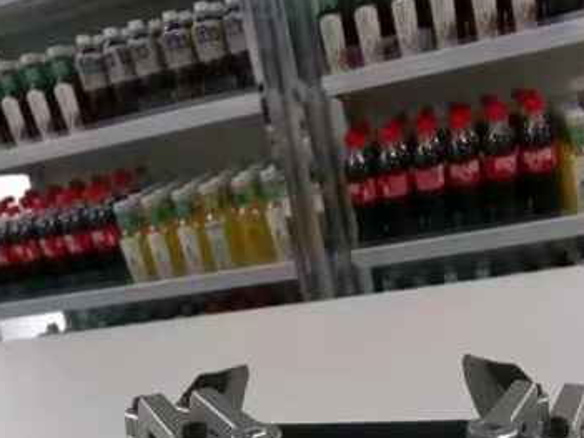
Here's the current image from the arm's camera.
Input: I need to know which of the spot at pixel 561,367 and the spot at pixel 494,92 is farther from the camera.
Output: the spot at pixel 494,92
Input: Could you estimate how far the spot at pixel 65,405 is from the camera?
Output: around 57.7 cm
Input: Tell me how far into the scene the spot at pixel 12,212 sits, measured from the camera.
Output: around 138.8 cm
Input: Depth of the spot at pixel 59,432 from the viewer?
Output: around 52.3 cm
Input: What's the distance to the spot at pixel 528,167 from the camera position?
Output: around 103.3 cm
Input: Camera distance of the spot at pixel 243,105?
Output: around 115.1 cm
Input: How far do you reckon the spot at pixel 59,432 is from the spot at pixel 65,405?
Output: around 5.6 cm
